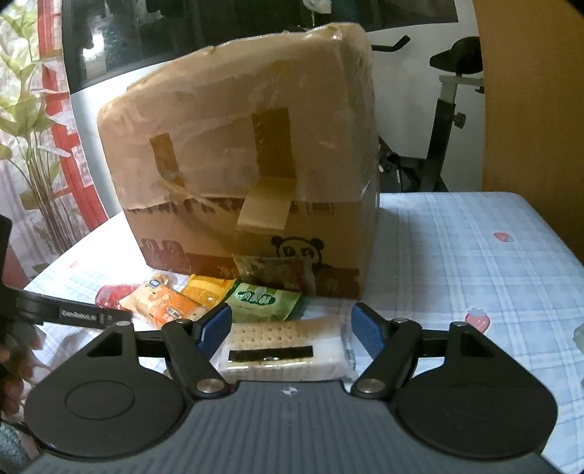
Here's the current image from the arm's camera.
depth from camera for the spot at (309, 221) 8.2 in.
I need to know if the spot at (124, 166) is closer than 7 in to the camera. No.
Given the spot at (298, 248) and the spot at (307, 43), return the one closer to the camera. The spot at (307, 43).
